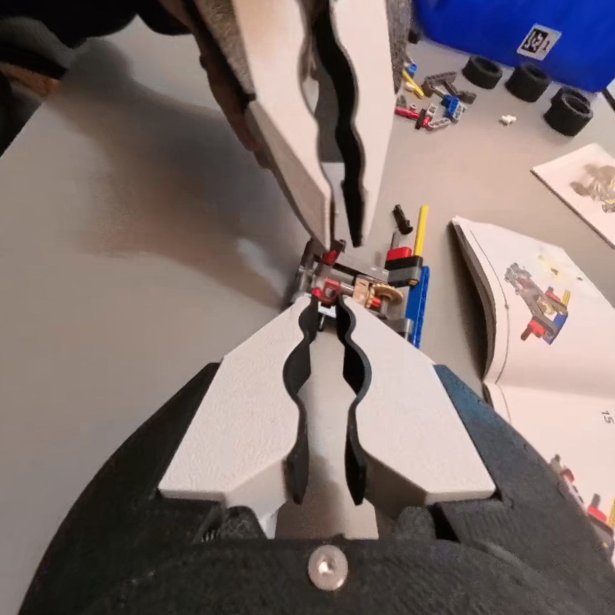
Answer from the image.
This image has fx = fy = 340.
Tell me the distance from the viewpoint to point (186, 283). Around 185 millimetres
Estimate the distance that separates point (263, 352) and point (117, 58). Around 286 millimetres
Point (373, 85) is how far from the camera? Around 149 millimetres
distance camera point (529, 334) Around 192 millimetres
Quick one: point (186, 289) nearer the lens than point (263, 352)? No
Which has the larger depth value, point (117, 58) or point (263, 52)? Point (117, 58)
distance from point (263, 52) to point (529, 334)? Around 191 millimetres
